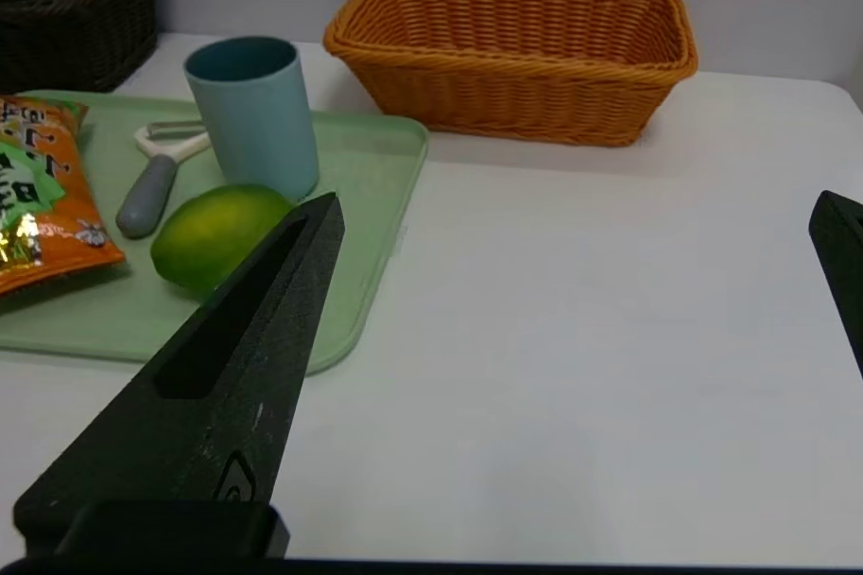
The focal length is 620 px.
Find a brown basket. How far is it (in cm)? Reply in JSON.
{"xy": [523, 89], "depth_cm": 47.9}
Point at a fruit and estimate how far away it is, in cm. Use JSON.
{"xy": [220, 223], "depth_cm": 34.2}
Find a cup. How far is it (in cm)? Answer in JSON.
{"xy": [267, 136], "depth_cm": 40.2}
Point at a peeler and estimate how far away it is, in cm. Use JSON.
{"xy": [141, 212], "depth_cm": 40.6}
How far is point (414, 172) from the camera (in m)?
0.470
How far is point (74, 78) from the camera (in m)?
0.535
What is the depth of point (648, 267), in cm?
41.5
